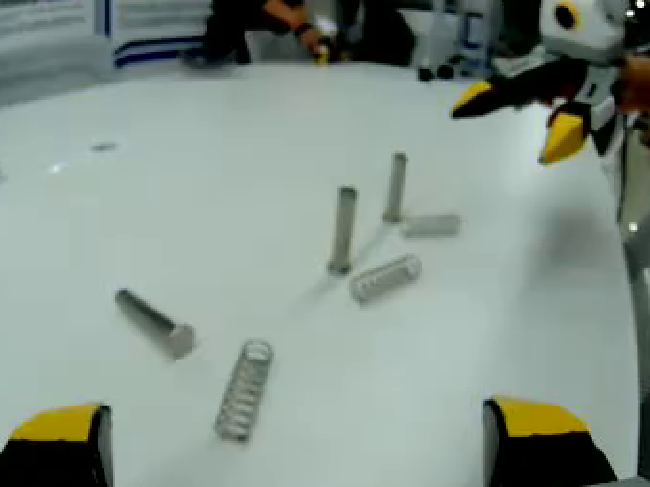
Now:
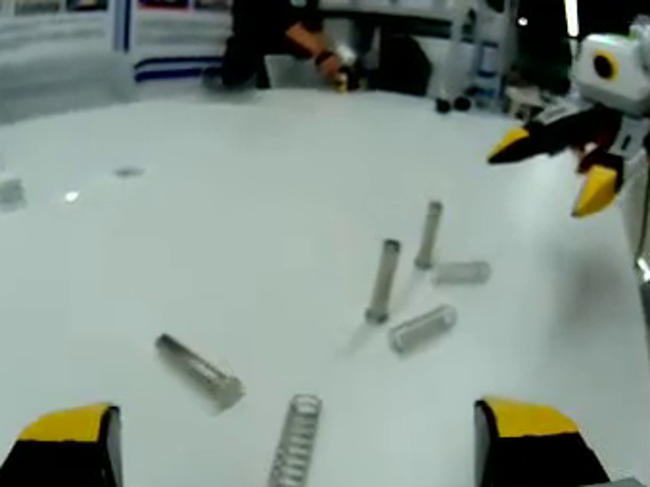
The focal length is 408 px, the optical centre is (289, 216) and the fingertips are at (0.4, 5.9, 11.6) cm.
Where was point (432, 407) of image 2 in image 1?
[396, 358]
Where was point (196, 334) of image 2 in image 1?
[157, 290]
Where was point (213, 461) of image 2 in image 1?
[164, 409]
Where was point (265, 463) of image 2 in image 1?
[213, 408]
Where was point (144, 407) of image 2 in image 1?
[103, 361]
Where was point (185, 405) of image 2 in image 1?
[141, 356]
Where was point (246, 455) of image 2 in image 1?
[197, 404]
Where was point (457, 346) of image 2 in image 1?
[422, 295]
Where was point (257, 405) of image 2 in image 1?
[210, 354]
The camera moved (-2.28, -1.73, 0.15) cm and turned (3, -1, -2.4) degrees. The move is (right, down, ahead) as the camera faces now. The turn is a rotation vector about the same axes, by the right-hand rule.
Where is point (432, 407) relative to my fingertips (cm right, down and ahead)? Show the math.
Match in image 1: (396, 358)
Lens distortion: too large to triangulate
Estimated depth ~ 19.3 cm
Right of the camera ~ 7.7 cm
Down from the camera ~ 10.3 cm
From the fingertips = (right, down, depth) - fingertips = (7.7, 10.3, 19.3) - (0.4, 5.9, 11.6) = (7.3, 4.4, 7.7) cm
Between the fingers? no
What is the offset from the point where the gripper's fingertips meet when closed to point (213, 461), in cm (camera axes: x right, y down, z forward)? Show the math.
Match in image 1: (164, 409)
Lens distortion: too large to triangulate
Estimated depth ~ 15.8 cm
Right of the camera ~ -3.4 cm
Down from the camera ~ 11.0 cm
From the fingertips = (right, down, depth) - fingertips = (-3.4, 11.0, 15.8) - (0.4, 5.9, 11.6) = (-3.8, 5.1, 4.2) cm
Between the fingers? no
